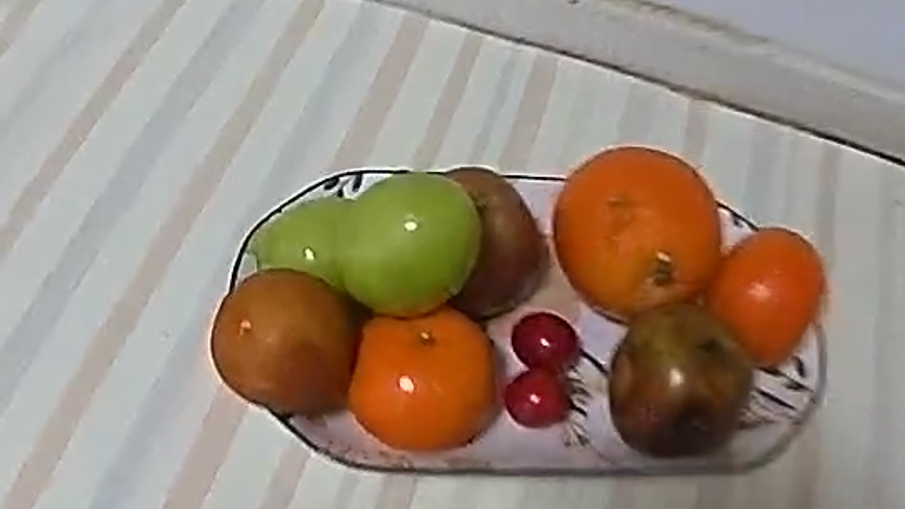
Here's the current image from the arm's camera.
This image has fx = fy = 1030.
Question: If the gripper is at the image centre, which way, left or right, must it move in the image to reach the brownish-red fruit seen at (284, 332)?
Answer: left

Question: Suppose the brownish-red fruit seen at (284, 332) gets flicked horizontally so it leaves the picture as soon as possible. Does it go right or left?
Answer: left

